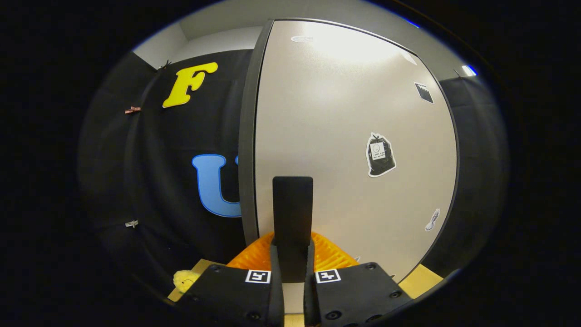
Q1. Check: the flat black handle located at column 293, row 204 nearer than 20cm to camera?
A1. Yes.

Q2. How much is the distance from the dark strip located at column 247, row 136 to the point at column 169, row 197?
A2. About 60.2cm.

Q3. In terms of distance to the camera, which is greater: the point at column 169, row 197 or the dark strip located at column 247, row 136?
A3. The point at column 169, row 197.

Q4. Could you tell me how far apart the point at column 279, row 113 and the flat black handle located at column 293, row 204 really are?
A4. About 9.4cm.

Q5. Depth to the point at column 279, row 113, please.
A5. About 13.0cm.

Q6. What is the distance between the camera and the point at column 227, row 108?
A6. About 51.7cm.

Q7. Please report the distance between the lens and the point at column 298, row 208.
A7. About 10.0cm.

